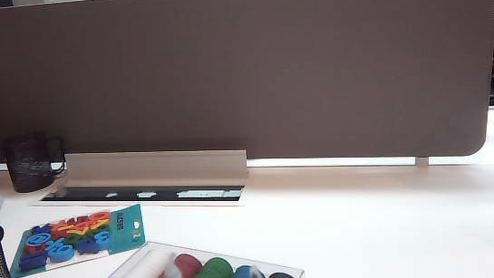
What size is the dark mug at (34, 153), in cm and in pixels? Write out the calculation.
Actual size ≈ 10.8 cm
Edges: (30, 133), (41, 188)
Apparent size = √((41 − 30)² + (188 − 133)²) = 56 px
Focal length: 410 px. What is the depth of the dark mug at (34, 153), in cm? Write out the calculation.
Depth = focal length × actual size ÷ apparent size = 410 × 10.8 ÷ 56 = 79.1 cm
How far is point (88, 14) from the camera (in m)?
0.752
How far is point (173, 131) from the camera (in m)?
0.805
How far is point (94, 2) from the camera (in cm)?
74.3
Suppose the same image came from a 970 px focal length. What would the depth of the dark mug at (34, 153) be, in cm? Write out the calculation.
Depth = focal length × actual size ÷ apparent size = 970 × 10.8 ÷ 56 = 187.1 cm
